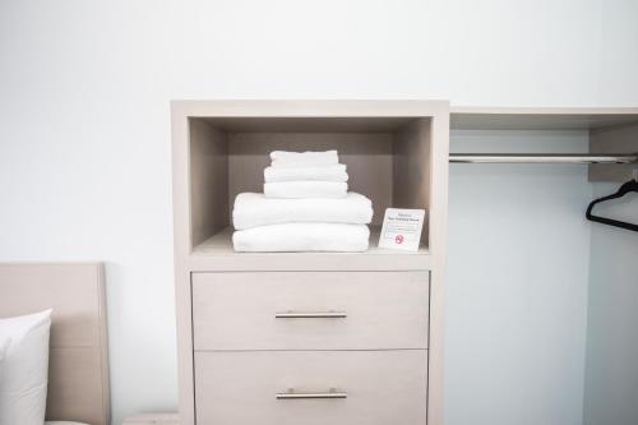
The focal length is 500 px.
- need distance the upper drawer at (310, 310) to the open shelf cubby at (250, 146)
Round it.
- 63 cm.
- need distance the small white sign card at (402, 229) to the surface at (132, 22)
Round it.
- 110 cm.
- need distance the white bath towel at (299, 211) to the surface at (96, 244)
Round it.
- 85 cm.
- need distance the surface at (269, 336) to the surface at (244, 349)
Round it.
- 7 cm.
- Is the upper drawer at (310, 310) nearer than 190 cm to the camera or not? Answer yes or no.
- Yes.
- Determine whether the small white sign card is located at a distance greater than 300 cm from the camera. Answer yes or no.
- No.
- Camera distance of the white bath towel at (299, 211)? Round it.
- 116 cm.
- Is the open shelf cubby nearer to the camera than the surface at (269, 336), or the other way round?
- The surface at (269, 336).
